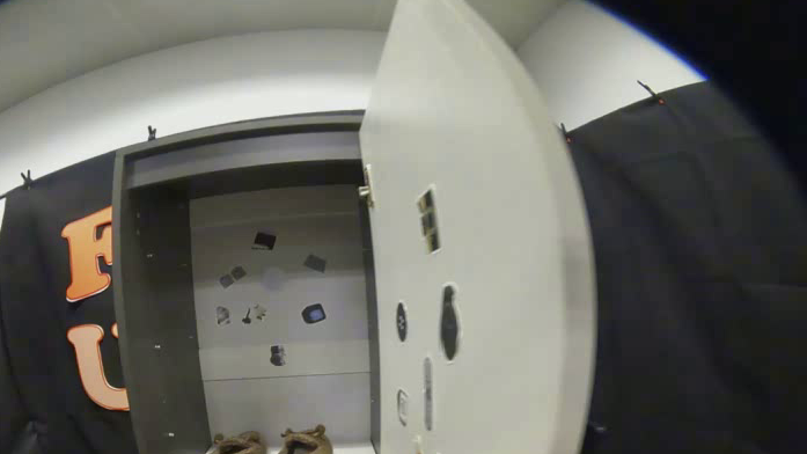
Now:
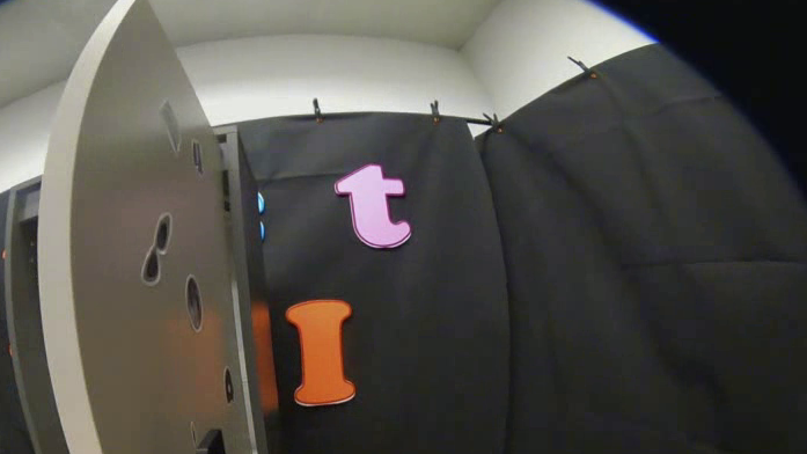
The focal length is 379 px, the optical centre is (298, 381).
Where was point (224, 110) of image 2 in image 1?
[305, 100]
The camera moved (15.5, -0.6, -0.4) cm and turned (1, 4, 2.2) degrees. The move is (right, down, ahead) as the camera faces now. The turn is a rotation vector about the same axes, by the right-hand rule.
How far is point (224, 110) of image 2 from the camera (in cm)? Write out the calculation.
Same point in image 1: (305, 100)
Lens distortion: too large to triangulate
Depth by eye: about 86.6 cm
